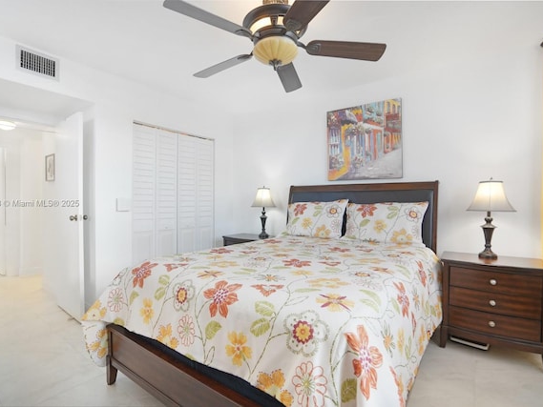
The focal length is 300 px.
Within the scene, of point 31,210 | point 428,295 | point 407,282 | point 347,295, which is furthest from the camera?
point 31,210

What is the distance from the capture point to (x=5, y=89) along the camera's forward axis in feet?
7.96

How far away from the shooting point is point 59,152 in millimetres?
3131

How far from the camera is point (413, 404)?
169 cm

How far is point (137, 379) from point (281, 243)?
4.91 feet

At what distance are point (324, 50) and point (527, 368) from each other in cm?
250

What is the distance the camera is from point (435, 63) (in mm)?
2813

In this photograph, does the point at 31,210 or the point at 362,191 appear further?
the point at 31,210

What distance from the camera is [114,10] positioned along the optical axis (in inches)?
77.8

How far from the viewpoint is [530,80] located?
2493 mm

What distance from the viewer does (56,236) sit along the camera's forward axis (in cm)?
325

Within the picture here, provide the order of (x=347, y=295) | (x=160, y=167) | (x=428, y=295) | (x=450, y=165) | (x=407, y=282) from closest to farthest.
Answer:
(x=347, y=295)
(x=407, y=282)
(x=428, y=295)
(x=450, y=165)
(x=160, y=167)

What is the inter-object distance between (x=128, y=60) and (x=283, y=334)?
2741mm

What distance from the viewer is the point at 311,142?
3714 millimetres

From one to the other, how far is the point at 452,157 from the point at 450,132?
234 mm

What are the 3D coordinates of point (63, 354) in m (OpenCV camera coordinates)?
(-1.55, 1.12, 2.18)

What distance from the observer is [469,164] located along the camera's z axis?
9.03 ft

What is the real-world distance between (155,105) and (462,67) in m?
3.15

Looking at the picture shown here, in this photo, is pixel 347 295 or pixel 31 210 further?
pixel 31 210

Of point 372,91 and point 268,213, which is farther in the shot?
point 268,213

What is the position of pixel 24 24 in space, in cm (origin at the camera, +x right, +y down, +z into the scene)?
(-178, -129, 210)

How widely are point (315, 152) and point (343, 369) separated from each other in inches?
117

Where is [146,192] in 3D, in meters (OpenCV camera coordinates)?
(-1.43, -0.13, 3.36)
